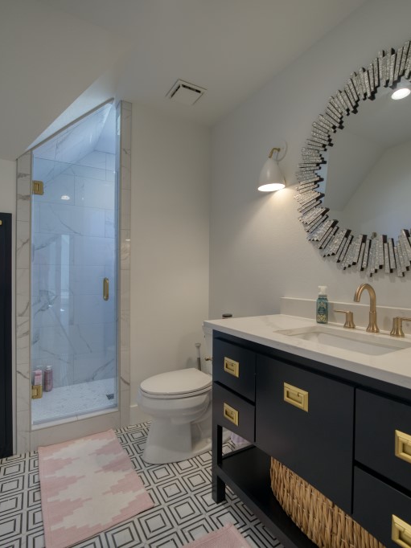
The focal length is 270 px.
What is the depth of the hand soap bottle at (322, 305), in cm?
138.7
